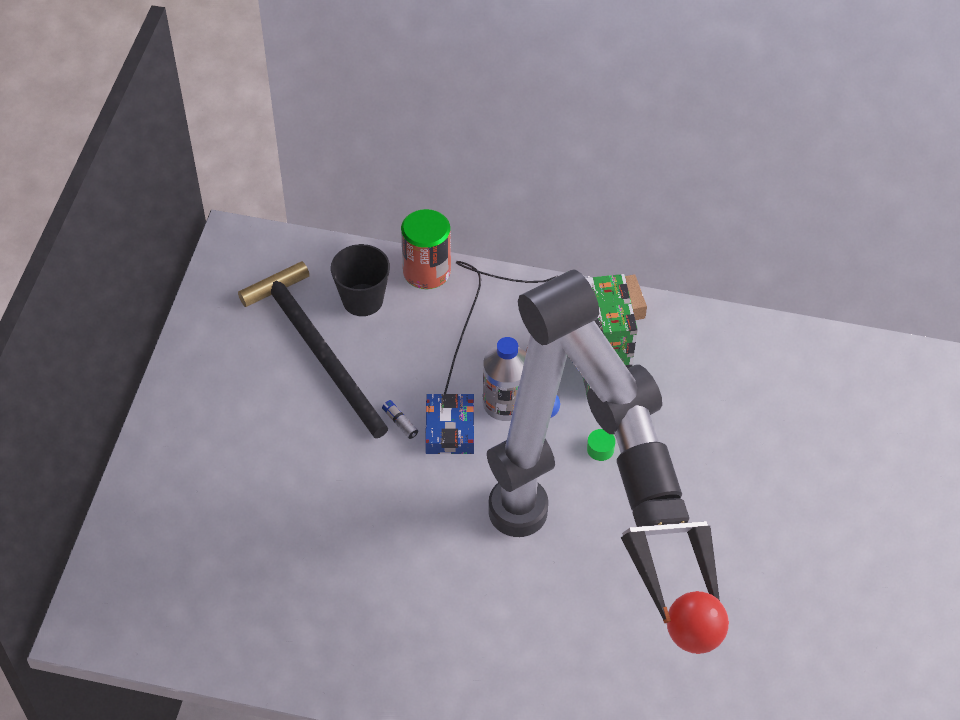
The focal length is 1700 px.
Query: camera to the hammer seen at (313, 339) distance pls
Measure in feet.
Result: 8.3 ft
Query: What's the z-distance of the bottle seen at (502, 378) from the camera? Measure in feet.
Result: 7.9 ft
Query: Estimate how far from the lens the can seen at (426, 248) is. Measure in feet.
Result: 8.3 ft
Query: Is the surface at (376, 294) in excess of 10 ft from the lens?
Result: nope
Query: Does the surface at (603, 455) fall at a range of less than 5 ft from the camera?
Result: nope
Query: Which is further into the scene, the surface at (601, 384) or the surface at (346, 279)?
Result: the surface at (346, 279)
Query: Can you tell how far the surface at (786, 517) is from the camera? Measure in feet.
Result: 7.8 ft
